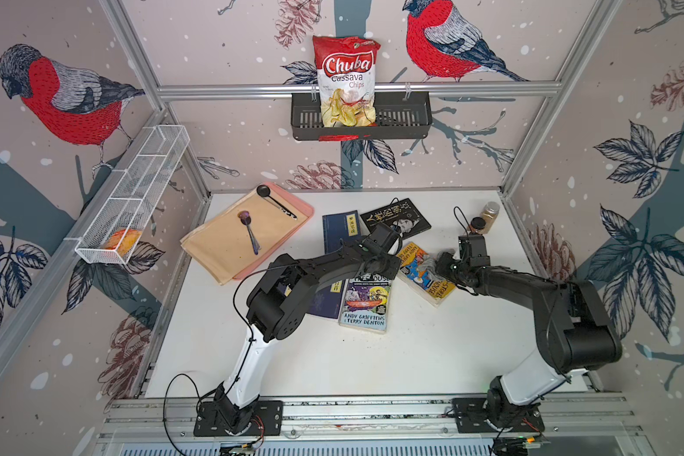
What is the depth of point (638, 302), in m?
0.734
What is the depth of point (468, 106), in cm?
104.1
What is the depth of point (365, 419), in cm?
76.0
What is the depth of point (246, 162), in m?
1.188
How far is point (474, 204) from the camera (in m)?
1.199
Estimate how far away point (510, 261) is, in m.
1.041
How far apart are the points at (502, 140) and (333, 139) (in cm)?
64.9
